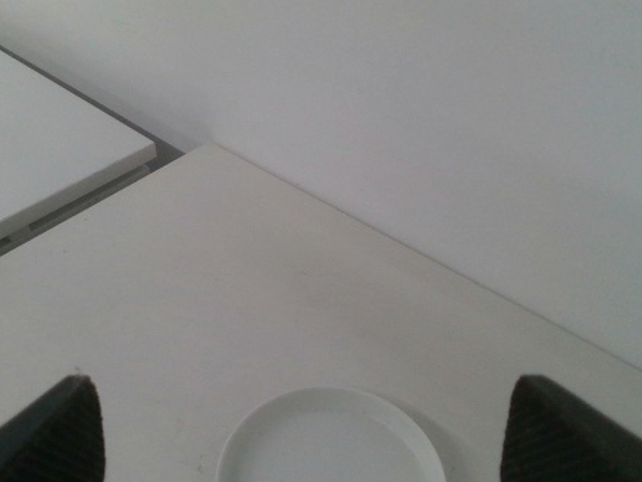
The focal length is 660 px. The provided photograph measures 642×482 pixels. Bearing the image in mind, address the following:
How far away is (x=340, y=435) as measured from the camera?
590 millimetres

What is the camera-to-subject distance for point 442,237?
29.21 inches

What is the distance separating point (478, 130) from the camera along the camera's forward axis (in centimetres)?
64.2

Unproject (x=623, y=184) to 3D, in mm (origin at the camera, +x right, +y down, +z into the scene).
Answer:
(248, -46, 577)

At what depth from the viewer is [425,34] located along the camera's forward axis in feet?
2.05

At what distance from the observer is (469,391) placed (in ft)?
2.08

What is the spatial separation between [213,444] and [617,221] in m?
0.40

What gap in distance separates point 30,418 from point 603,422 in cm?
8.4

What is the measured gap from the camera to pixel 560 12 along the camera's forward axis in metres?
0.54

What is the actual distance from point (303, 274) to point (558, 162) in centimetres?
28.5

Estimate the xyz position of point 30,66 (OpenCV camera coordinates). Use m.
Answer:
(-0.540, -0.324, 1.200)

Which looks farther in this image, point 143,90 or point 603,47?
point 143,90

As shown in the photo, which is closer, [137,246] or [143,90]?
[137,246]

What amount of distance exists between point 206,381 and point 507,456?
0.54 meters

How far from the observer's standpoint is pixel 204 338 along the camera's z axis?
0.67 meters

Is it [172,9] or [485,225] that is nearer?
[485,225]

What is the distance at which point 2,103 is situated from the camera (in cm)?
100.3

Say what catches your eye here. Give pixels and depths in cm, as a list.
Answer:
- white bowl (331, 454): 57.6 cm
